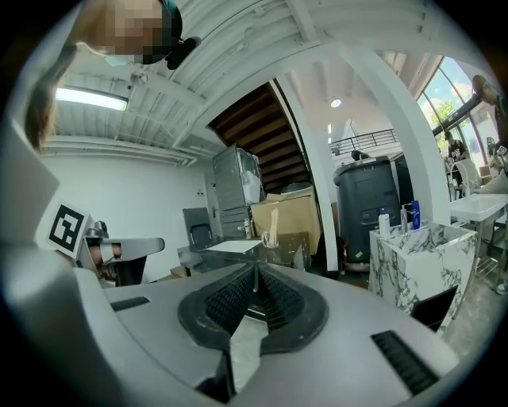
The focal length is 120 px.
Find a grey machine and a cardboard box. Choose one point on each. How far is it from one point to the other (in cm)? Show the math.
Grey machine: pixel (236, 172), depth ≈ 149.2 cm
Cardboard box: pixel (298, 216), depth ≈ 85.9 cm
Difference in the image plane ≈ 75.0 cm
Depth difference = 149.2 - 85.9 = 63.3 cm
Distance = √(difference in the image plane² + depth difference²) = √(75.0² + 63.3²) = 98.1 cm
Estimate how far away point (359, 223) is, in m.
0.856
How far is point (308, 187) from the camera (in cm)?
173.2
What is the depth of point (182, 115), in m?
1.628
